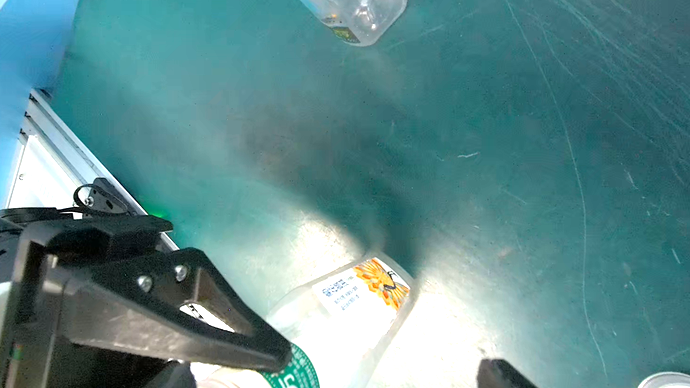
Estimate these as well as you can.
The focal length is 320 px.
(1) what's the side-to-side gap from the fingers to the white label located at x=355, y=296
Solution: Estimate: 1.3 cm to the right.
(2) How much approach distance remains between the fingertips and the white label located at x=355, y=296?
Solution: Around 8.3 cm to go.
